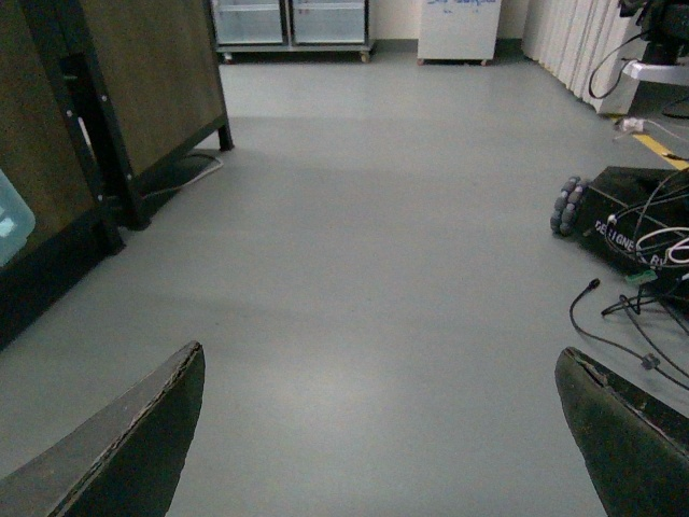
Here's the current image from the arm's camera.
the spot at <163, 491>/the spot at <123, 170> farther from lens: The spot at <123, 170>.
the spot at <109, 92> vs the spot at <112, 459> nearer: The spot at <112, 459>.
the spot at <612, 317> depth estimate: 89.9 cm.
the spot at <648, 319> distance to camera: 89.4 cm.
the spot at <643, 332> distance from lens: 86.4 cm.
